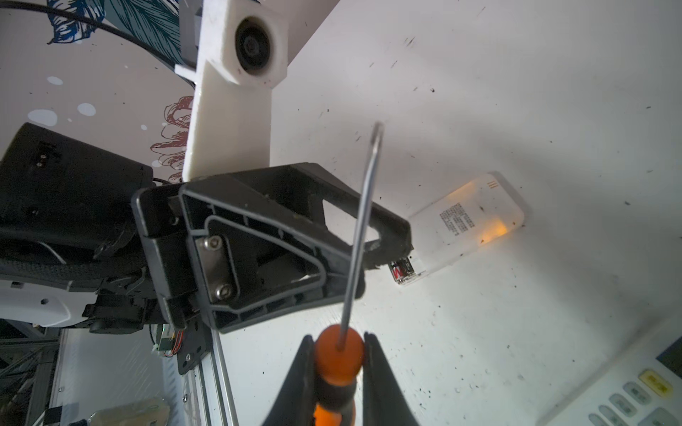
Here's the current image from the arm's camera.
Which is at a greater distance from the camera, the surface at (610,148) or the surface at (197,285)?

surface at (610,148)

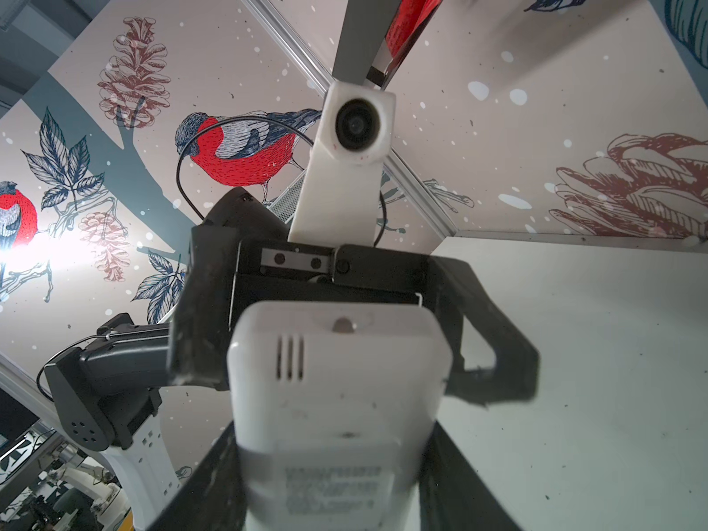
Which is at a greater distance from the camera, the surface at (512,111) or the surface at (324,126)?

surface at (512,111)

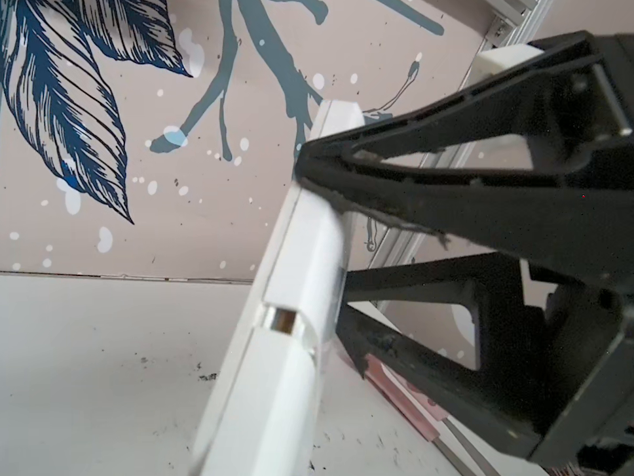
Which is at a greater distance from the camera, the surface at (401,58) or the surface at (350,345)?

surface at (401,58)

